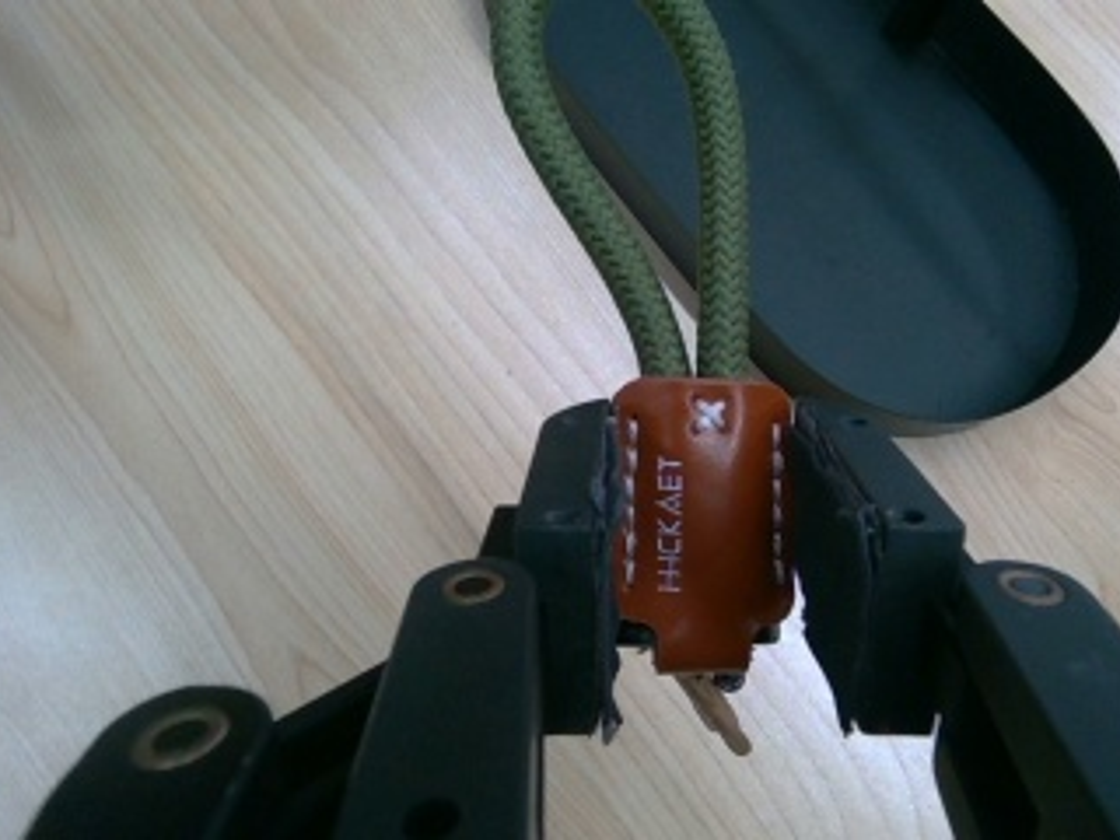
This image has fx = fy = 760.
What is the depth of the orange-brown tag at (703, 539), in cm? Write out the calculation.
Real size ~ 3.7 cm
Endpoints: (703, 379), (703, 670)
Apparent size = 670 - 379 = 291 px
Depth = focal length * real size / apparent size = 760 * 3.7 / 291 = 9.7 cm
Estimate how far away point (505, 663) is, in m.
0.061
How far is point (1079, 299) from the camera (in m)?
0.292
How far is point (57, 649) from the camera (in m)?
0.236
